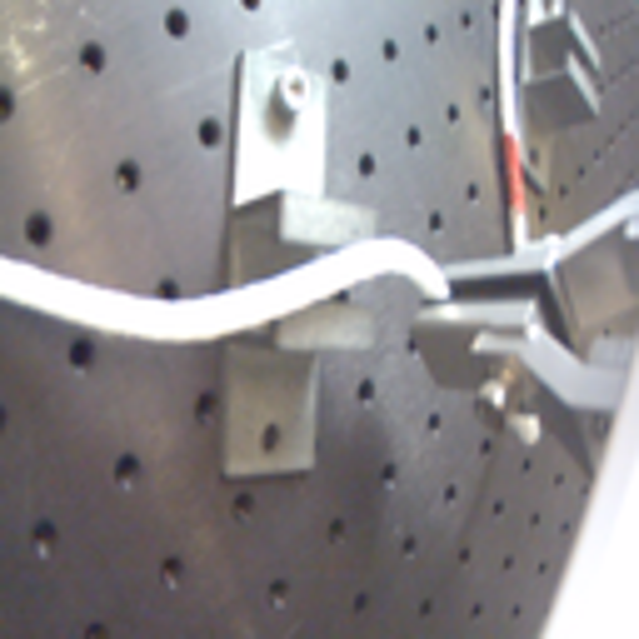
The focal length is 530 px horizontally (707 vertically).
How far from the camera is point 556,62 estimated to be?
0.21 m

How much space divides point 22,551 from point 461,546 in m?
0.16

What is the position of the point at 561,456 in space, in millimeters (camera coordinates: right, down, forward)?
(120, 51, 244)

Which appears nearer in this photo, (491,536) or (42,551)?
(42,551)

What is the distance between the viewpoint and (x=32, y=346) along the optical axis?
0.349 feet

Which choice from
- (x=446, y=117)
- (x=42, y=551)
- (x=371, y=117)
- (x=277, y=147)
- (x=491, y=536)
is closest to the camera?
(x=42, y=551)

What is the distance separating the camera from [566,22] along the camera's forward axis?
7.73 inches

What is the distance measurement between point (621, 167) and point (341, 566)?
25.7 cm

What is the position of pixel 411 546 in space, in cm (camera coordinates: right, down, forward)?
(3.1, 6.0, 18.1)

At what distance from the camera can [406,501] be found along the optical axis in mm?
177

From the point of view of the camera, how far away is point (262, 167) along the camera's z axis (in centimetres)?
13.8

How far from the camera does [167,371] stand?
0.13 metres

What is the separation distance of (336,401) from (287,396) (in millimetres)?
20

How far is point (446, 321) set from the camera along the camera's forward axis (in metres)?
0.12

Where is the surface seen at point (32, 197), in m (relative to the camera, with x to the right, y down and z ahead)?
(-0.066, -0.022, 0.105)

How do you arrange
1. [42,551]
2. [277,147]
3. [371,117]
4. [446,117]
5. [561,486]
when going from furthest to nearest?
[561,486] > [446,117] > [371,117] > [277,147] > [42,551]

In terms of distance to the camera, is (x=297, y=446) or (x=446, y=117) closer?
(x=297, y=446)

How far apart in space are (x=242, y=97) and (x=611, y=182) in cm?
24.0

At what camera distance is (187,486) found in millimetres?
130

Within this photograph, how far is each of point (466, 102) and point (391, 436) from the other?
3.98 inches

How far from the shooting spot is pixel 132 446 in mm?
121

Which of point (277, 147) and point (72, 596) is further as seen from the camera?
point (277, 147)

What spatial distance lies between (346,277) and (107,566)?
0.08 m
